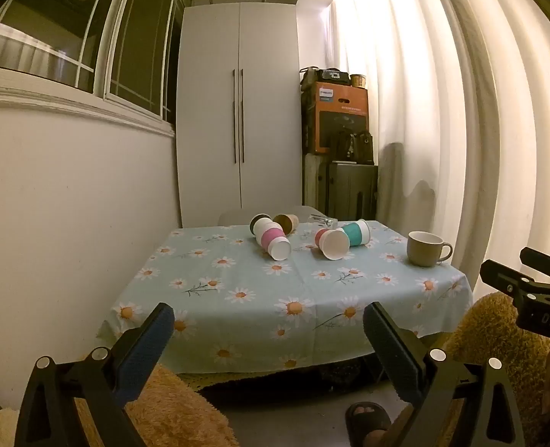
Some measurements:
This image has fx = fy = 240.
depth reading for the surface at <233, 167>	1815 mm
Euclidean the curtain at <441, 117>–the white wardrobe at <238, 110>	1422 mm
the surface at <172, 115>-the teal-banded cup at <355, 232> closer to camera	The teal-banded cup at <355, 232>
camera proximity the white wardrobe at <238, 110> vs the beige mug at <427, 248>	The beige mug
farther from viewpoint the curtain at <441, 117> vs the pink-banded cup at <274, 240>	The curtain
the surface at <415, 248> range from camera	504 mm
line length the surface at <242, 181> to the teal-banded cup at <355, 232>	1370 mm
